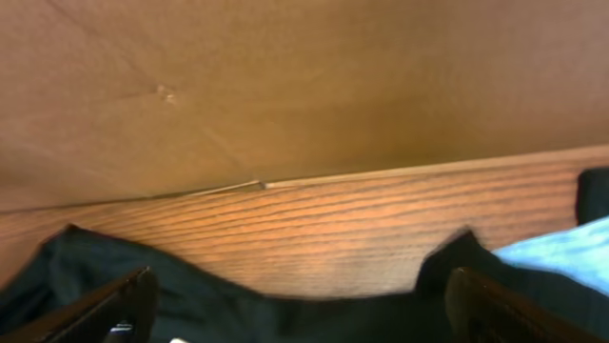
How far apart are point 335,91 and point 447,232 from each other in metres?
0.153

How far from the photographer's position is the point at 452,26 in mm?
165

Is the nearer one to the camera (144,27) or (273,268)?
(144,27)

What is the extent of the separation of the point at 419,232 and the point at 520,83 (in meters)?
0.135

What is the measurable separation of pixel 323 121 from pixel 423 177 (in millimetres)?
115

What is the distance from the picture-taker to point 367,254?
0.271m

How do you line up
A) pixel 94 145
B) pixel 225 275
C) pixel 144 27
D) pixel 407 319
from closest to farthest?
pixel 144 27, pixel 407 319, pixel 94 145, pixel 225 275

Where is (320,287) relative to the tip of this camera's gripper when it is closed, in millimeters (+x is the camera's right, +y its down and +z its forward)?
(17, 68, 177)

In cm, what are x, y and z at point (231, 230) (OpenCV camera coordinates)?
(-7.3, 6.2, 32.3)

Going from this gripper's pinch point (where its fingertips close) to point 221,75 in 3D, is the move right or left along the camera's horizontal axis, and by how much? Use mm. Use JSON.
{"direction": "left", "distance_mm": 51}

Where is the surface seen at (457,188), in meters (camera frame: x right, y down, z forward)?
(0.138, 0.016, 0.272)

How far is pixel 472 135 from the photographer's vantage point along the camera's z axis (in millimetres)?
261

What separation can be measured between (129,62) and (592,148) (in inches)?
13.95

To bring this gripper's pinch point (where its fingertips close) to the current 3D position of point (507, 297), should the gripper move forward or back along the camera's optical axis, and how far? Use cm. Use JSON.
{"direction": "back", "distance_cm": 2.4}

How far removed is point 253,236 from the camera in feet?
1.023

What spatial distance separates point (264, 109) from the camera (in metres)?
0.228

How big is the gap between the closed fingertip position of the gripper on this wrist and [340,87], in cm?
14.7

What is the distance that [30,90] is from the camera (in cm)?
20.4

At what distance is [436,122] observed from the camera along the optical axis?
24.5cm

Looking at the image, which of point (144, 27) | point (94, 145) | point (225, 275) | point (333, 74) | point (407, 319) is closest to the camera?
point (144, 27)

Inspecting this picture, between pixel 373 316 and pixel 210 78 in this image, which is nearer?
pixel 210 78

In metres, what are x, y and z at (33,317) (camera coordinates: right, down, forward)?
(-0.290, 0.160, 0.332)

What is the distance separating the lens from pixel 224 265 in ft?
1.012

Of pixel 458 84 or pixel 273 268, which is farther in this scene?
pixel 273 268

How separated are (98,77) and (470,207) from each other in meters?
0.296

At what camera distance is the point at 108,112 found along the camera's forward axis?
22.8 centimetres

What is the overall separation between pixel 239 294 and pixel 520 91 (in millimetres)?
281
